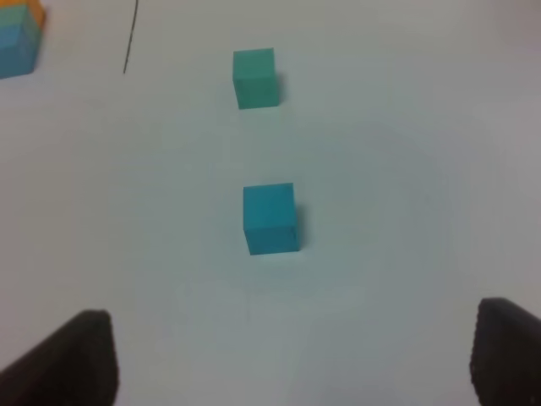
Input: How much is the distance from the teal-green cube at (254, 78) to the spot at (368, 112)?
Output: roughly 11.5 cm
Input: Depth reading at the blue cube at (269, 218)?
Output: roughly 38.2 cm
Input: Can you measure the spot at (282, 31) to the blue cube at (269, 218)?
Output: roughly 29.5 cm
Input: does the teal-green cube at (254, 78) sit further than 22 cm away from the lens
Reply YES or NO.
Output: YES
